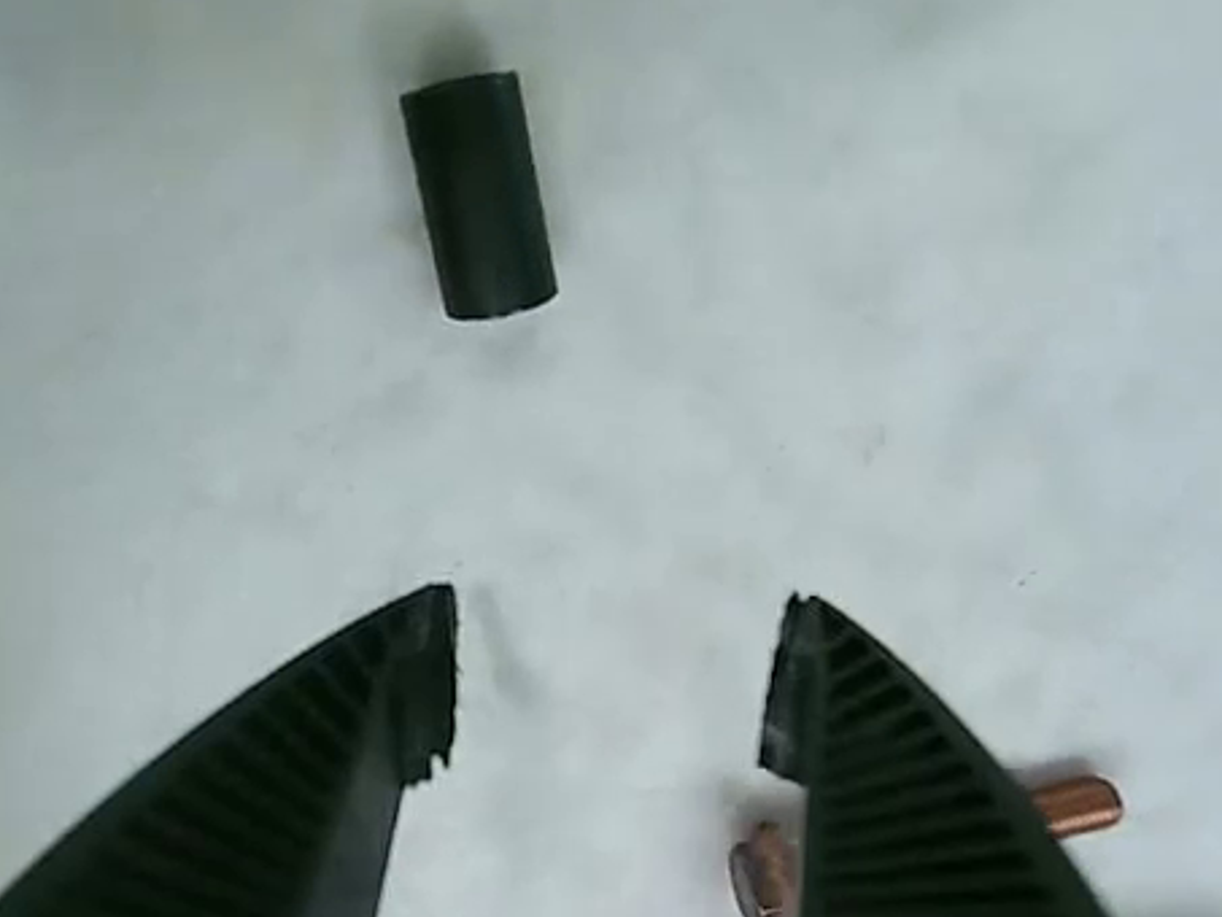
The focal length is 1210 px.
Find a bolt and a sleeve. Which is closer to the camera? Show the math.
Bolt: at (1072, 802), depth: about 22.4 cm
Sleeve: at (476, 192), depth: about 17.4 cm
Comparison: 17.4 < 22.4
Answer: sleeve
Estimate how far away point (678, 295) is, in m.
0.195
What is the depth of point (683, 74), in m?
0.185
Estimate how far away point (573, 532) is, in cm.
20.6
